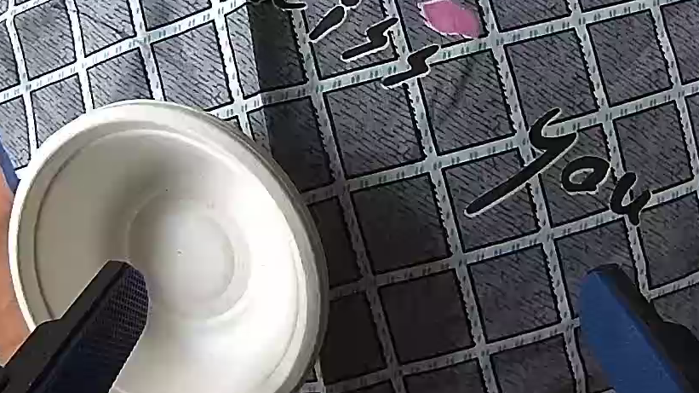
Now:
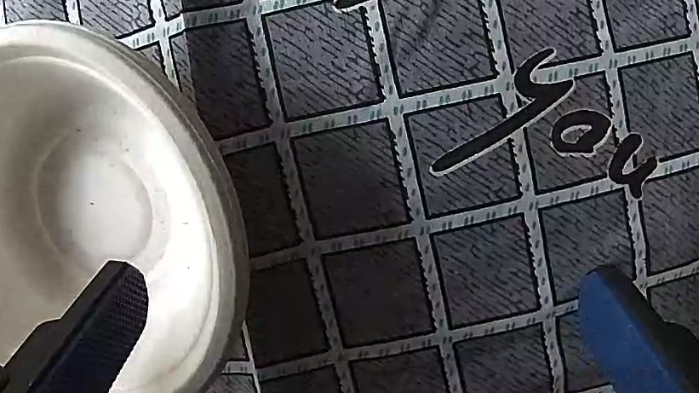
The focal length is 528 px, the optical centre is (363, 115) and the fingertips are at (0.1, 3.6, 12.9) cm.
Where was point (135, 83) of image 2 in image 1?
[232, 152]
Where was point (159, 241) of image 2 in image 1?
[240, 282]
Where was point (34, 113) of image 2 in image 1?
[129, 179]
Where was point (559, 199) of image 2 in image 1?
[571, 230]
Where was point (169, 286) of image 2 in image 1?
[250, 320]
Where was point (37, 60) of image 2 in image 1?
[141, 133]
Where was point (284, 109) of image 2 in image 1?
[345, 169]
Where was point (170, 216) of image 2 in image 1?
[250, 260]
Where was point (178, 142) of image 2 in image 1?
[272, 195]
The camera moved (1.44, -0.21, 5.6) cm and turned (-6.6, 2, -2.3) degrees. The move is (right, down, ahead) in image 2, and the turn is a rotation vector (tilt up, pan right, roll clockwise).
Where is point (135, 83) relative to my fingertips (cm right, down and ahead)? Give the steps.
In image 1: (232, 152)
Lens distortion: too large to triangulate
Depth: about 16.7 cm
Right of the camera: about -7.7 cm
Down from the camera: about -1.1 cm
From the fingertips = (right, down, depth) - fingertips = (-7.7, -1.1, 16.7) - (0.1, 3.6, 12.9) = (-7.8, -4.7, 3.8) cm
Between the fingers? no
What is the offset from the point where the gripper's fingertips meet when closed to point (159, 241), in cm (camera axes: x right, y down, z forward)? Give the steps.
In image 1: (240, 282)
Lens distortion: too large to triangulate
Depth: about 22.6 cm
Right of the camera: about -9.4 cm
Down from the camera: about 5.8 cm
From the fingertips = (right, down, depth) - fingertips = (-9.4, 5.8, 22.6) - (0.1, 3.6, 12.9) = (-9.5, 2.2, 9.7) cm
Between the fingers? no
